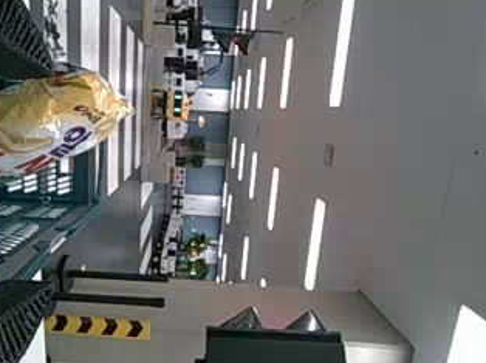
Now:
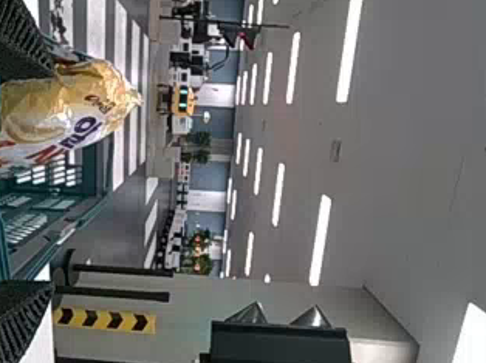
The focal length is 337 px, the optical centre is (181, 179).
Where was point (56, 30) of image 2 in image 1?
[50, 36]
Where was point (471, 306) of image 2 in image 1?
[463, 308]
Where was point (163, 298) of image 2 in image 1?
[157, 304]
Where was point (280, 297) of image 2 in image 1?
[276, 301]
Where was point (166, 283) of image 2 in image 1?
[161, 288]
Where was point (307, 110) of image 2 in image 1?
[300, 114]
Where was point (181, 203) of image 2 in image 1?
[177, 207]
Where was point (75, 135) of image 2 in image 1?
[64, 144]
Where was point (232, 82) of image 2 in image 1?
[227, 87]
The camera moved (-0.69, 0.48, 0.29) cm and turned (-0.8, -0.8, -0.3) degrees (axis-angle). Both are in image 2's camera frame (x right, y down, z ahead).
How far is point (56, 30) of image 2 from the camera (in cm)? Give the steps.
Same point in image 1: (50, 36)
Lens distortion: small
With the camera's turn undone = (50, 36) rotated by (0.8, 0.8, 0.3) degrees = (55, 31)
Disparity in x = 55 - 56 = -1 px, too small to triangulate
Depth ≈ 229.1 cm
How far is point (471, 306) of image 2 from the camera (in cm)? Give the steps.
Same point in image 1: (463, 308)
Lens distortion: small
With the camera's turn undone = (463, 308) rotated by (0.8, 0.8, 0.3) degrees = (469, 306)
Disparity in x = 469 - 471 = -2 px, too small to triangulate
Depth ≈ 195.8 cm
